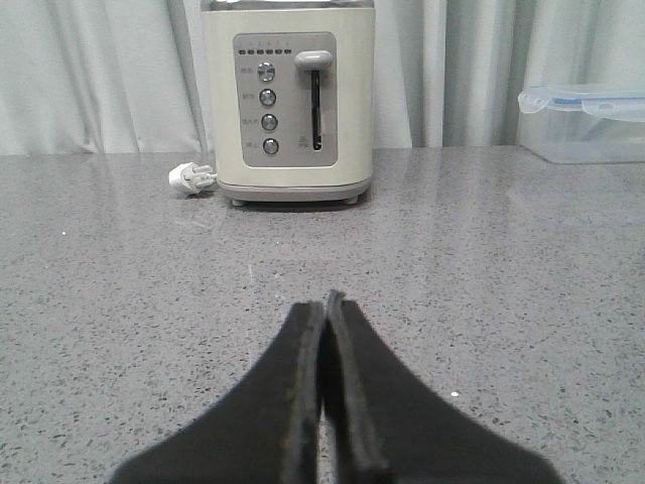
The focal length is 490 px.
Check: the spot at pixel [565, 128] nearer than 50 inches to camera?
yes
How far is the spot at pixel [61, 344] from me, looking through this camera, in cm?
Maybe 27.4 centimetres.
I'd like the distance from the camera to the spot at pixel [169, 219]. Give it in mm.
Roughly 449 millimetres.
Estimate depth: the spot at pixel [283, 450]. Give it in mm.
Roughly 62 millimetres.
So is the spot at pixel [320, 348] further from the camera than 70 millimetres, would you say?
yes
